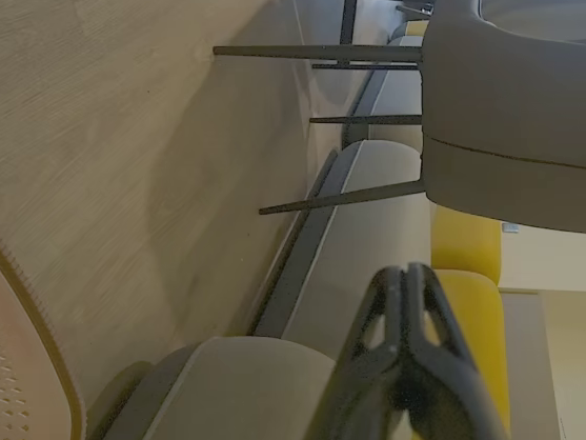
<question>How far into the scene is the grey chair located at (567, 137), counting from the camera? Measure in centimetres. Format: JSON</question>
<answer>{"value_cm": 88}</answer>
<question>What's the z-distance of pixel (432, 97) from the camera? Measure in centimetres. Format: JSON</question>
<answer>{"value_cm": 102}</answer>
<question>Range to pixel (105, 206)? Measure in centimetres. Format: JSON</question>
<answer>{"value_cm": 80}</answer>
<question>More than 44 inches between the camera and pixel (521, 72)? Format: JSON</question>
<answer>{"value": false}</answer>
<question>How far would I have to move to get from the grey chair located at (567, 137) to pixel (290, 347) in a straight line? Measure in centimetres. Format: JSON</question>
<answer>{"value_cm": 63}</answer>
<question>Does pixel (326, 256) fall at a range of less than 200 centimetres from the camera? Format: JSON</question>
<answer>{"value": true}</answer>
